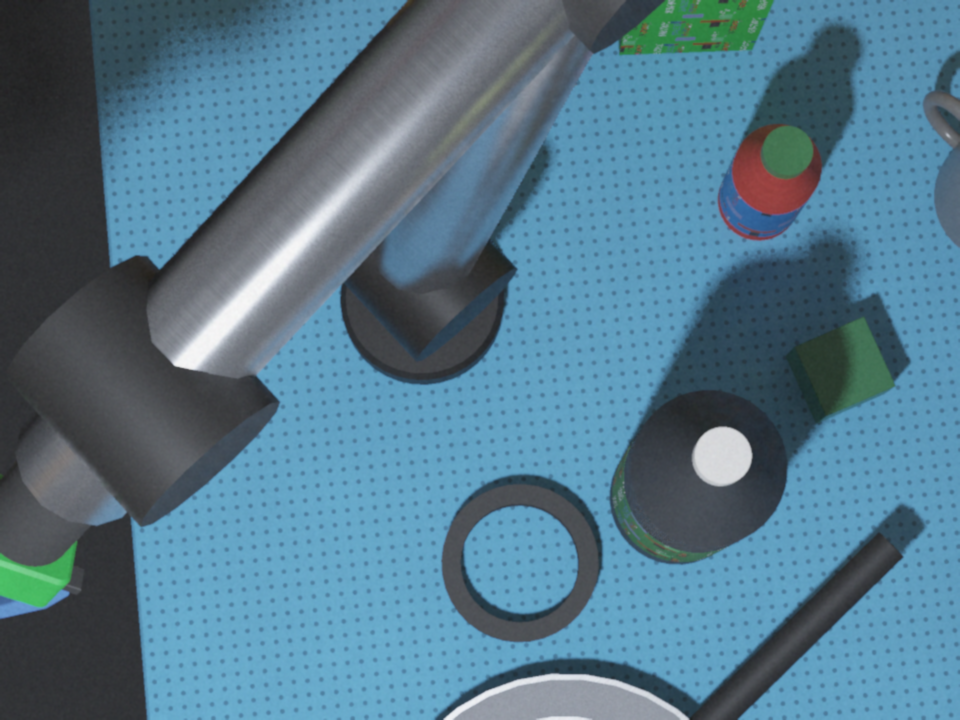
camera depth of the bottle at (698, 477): 137 centimetres
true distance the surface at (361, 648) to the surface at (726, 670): 24 centimetres
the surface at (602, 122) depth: 169 centimetres
